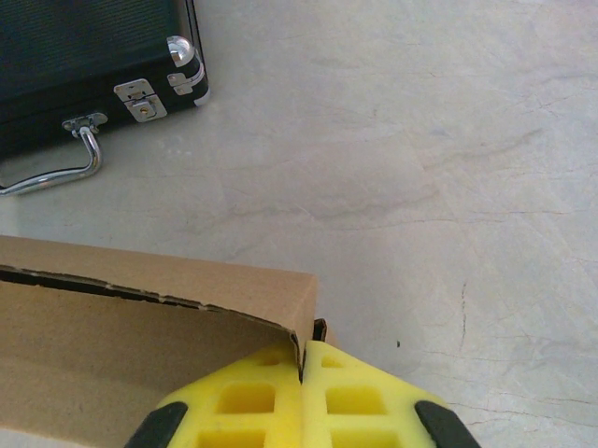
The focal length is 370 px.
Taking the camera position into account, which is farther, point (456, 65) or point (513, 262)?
point (456, 65)

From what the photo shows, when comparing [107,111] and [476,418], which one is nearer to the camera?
[476,418]

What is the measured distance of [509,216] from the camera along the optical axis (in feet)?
0.826

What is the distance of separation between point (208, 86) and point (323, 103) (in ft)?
0.329

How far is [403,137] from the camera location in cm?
28.8

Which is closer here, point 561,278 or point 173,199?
point 561,278

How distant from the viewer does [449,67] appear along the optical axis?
311 mm

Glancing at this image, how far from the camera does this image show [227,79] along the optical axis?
33.6 centimetres

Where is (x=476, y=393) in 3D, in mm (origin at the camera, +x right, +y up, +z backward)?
(105, -98, -211)

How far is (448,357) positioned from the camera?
0.724 feet

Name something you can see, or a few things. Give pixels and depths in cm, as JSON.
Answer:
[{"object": "metal handle", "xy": [51, 175], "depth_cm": 30.1}]

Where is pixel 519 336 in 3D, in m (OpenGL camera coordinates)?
(0.136, -0.067, -0.221)

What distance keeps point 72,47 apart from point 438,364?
344 millimetres

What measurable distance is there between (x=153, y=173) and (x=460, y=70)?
27.2 centimetres

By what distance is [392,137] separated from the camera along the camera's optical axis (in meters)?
0.289

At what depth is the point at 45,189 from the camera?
310mm

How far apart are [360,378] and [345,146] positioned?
0.240 meters

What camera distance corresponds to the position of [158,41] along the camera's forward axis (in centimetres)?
27.0
